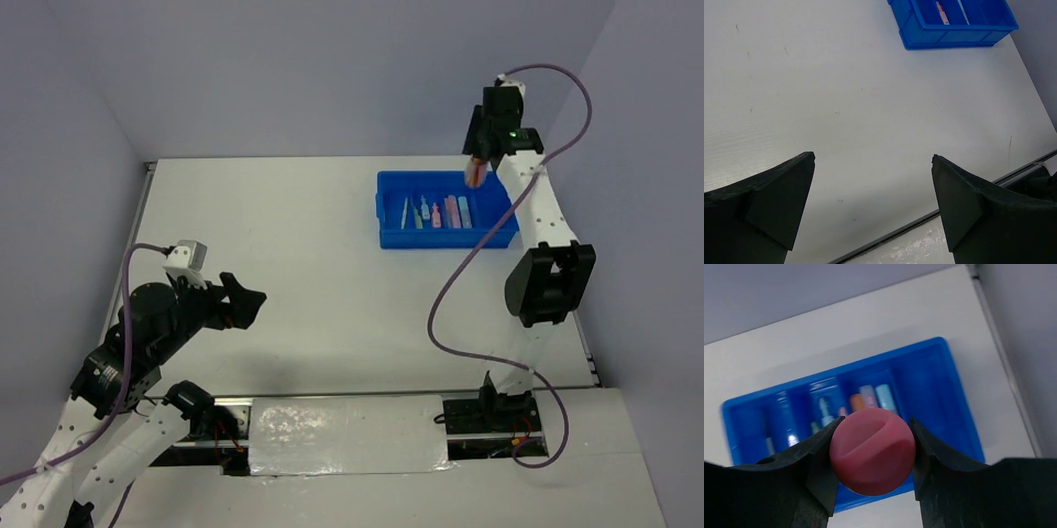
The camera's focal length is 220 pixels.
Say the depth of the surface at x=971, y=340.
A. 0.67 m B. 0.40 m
B.
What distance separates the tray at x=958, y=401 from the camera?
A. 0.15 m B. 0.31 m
B.
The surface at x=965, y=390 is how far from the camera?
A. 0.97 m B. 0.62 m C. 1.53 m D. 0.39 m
D.
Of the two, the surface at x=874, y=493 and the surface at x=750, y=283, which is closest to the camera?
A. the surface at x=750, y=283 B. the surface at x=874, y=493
B.
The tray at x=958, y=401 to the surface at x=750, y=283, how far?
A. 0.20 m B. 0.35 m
B.
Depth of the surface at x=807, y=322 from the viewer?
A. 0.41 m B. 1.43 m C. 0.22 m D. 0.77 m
A.
